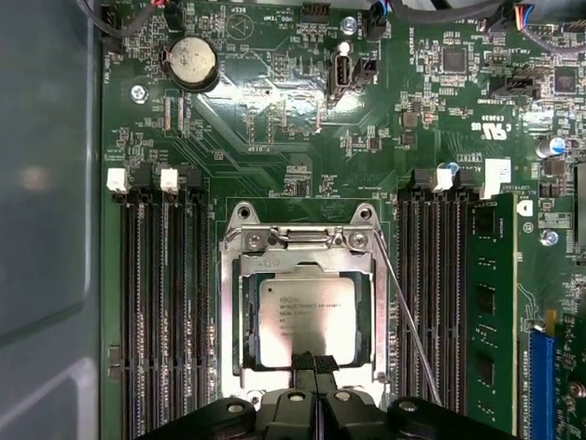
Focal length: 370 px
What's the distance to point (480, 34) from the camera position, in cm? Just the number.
18.0
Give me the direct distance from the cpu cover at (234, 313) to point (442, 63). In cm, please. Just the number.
15.3
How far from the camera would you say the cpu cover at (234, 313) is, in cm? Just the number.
16.4
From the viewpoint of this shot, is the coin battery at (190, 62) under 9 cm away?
No
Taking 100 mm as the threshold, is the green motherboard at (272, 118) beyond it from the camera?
Yes
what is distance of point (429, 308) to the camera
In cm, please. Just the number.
17.1
